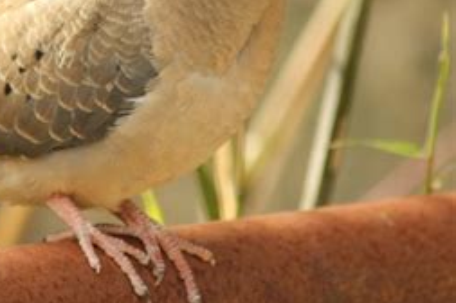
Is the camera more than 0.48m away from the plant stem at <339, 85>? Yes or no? Yes.
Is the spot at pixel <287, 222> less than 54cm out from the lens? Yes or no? No.
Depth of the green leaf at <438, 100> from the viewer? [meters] 0.870m.
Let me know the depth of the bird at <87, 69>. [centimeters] 89.1cm.
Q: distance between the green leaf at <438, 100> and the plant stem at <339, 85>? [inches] 3.2in.
